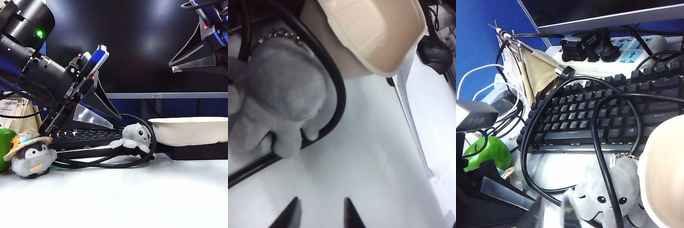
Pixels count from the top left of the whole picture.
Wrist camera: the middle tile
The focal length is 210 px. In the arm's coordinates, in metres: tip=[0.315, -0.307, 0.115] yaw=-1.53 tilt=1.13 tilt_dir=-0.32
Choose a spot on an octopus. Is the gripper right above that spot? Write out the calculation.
Octopus: at (277, 95)
Going straight down, the gripper lands at: (253, 212)
Offset right in the picture ≈ -0.022 m (as if seen from straight overhead; perspective puts the point's pixel right of the landing spot)
Offset up in the picture ≈ 0.059 m
Picture right, in the arm's axes = (cos(yaw), sin(yaw)) = (cos(-1.53), sin(-1.53)) = (0.041, -0.999)
Picture up, in the arm's axes = (-sin(yaw), cos(yaw)) = (0.999, 0.041)
Move = offset right × picture right + offset up × picture up = -0.022 × (0.041, -0.999) + 0.059 × (0.999, 0.041) = (0.058, 0.024) m
Target = tip + move = (0.315, -0.307) + (0.058, 0.024) = (0.373, -0.283) m
Distance to move = √(0.058² + 0.024²) = 0.063 m
Lined up (within 0.02 m)? 0.063 ≥ 0.02, so no
